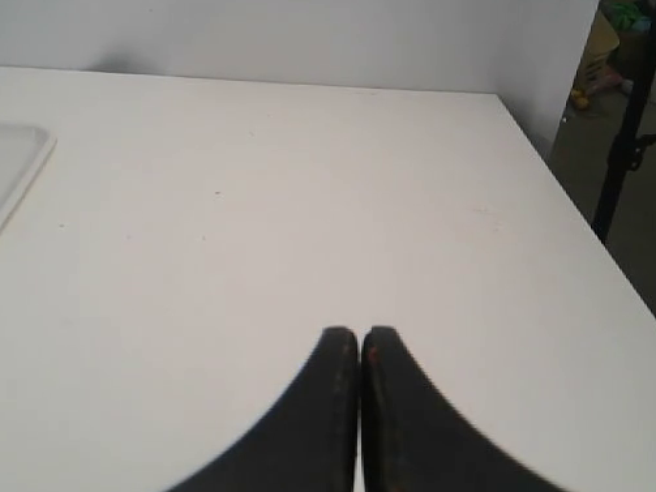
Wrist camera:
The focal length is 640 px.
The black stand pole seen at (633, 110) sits 76.4 cm from the camera.
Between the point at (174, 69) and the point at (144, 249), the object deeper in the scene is the point at (174, 69).
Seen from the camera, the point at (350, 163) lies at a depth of 55.8 cm.
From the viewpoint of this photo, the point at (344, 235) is 46.7 cm away.
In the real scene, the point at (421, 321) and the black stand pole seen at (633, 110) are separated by 52.4 cm, point to point.
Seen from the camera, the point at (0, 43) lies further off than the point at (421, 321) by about 26.2 cm.
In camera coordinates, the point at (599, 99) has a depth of 247.7 cm.
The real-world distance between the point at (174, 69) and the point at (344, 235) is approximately 33.3 cm.
